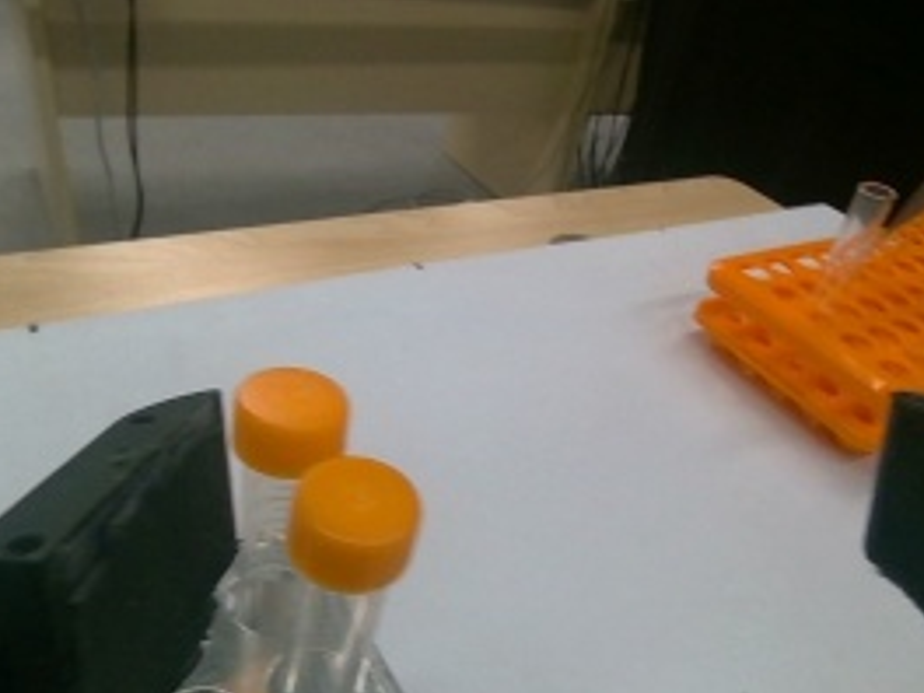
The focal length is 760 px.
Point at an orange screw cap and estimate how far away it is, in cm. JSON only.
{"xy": [355, 509], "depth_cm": 11.8}
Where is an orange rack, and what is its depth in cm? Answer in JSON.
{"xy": [901, 330], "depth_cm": 37.9}
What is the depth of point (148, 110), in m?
1.397
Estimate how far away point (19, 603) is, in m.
0.060
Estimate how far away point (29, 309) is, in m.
0.376
